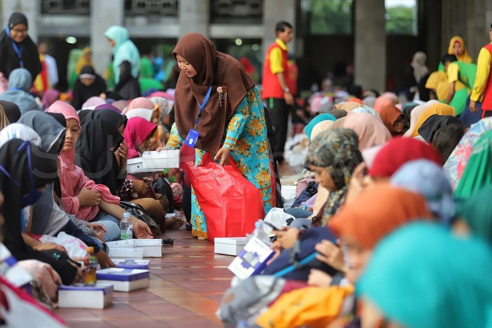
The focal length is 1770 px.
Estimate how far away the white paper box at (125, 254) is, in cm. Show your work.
Opposite edges: (108, 253), (143, 253)
Physical size ≈ 23.4 cm
Apparent size = 143 - 108 = 35 px
Distance from the camera = focal length * physical size / apparent size = 1770 * 23.4 / 35 = 1183.4 cm
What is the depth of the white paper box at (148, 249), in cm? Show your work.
Opposite edges: (134, 245), (163, 245)
Physical size ≈ 20.5 cm
Apparent size = 163 - 134 = 29 px
Distance from the camera = focal length * physical size / apparent size = 1770 * 20.5 / 29 = 1251.2 cm
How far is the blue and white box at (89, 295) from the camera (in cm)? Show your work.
Opposite edges: (58, 295), (113, 296)
Physical size ≈ 27.7 cm
Apparent size = sqrt((113 - 58)^2 + (296 - 295)^2) = 55 px
Distance from the camera = focal length * physical size / apparent size = 1770 * 27.7 / 55 = 891.4 cm
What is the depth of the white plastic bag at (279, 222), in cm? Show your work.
Opposite edges: (290, 214), (269, 236)
Physical size ≈ 20.6 cm
Apparent size = sqrt((290 - 269)^2 + (236 - 214)^2) = 30 px
Distance from the camera = focal length * physical size / apparent size = 1770 * 20.6 / 30 = 1215.4 cm
